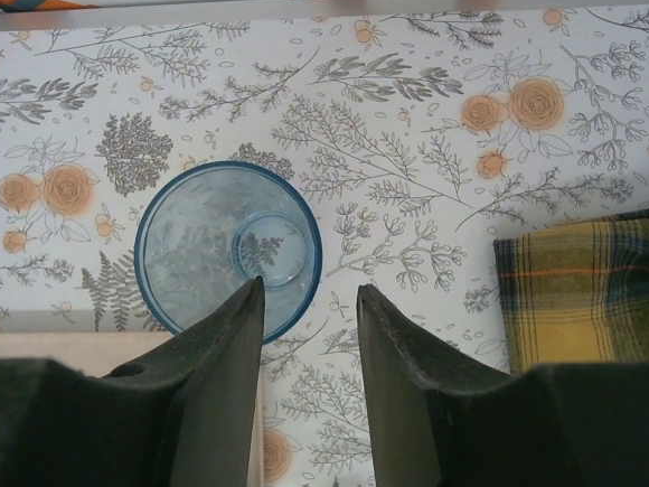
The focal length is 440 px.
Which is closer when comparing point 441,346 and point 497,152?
point 441,346

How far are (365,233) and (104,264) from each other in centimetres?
20.0

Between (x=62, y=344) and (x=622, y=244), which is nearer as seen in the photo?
(x=622, y=244)

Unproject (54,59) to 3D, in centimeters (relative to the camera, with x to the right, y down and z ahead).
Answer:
(-21.1, -14.4, 33.4)

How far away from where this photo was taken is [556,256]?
29.0 centimetres

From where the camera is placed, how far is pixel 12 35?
33.5 centimetres

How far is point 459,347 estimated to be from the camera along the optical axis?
0.325 meters

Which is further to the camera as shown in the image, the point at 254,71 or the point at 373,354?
the point at 254,71

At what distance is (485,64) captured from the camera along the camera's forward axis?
32.4 centimetres

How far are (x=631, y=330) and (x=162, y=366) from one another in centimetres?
31.2

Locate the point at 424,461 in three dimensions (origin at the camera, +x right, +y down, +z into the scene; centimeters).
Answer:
(1.5, 3.2, 6.4)

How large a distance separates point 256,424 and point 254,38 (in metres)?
0.289

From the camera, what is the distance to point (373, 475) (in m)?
0.326

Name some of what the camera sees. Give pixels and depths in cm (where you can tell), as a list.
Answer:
- blue glass [227,249]
- yellow plaid cloth [588,293]: 28.6 cm

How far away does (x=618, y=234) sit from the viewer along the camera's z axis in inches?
10.95

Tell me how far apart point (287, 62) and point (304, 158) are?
0.075 metres

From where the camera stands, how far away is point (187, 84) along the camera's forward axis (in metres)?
0.331

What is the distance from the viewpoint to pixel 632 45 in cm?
32.2
